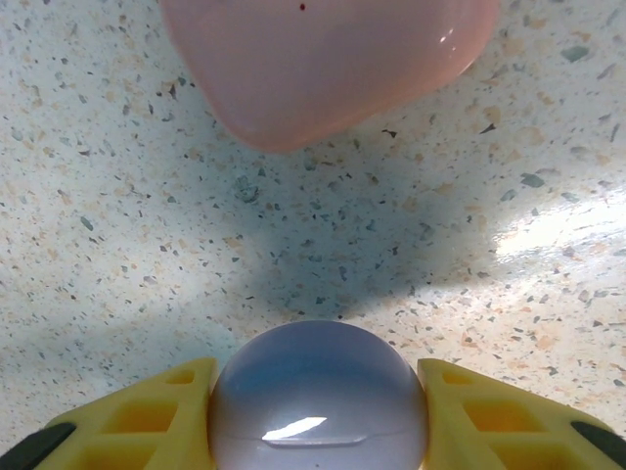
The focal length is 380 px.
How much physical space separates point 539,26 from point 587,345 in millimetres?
83

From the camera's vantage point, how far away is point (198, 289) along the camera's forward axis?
0.435 ft

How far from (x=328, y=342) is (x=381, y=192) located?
0.134 feet

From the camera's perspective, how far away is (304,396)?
0.07 metres

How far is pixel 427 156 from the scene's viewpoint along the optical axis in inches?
3.58

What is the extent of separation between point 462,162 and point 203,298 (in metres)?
0.09

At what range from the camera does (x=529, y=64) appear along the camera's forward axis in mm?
77

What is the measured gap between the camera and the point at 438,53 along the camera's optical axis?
0.07 metres

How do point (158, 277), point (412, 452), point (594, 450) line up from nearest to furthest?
point (594, 450)
point (412, 452)
point (158, 277)

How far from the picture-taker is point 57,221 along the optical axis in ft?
0.44

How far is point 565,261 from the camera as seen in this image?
95 mm

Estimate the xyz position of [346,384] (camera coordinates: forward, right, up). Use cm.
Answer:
(7.5, 0.6, -2.9)

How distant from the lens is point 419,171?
93mm

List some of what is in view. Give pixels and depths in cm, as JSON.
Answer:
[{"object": "lilac charging case", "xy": [318, 397], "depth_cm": 7.5}, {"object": "pink case", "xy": [328, 60], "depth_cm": 6.8}]

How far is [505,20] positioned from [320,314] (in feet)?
0.30

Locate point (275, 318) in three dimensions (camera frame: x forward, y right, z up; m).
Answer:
(0.130, -0.013, -0.027)

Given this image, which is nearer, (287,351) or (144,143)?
(287,351)

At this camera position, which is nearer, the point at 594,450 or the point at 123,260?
the point at 594,450
